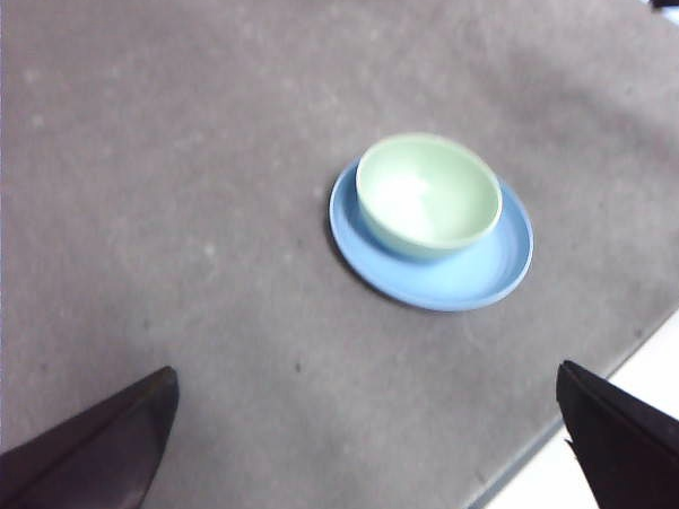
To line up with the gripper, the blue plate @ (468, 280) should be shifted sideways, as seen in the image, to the left.
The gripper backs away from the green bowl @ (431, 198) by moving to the left.
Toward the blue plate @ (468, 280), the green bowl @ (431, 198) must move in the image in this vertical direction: down.
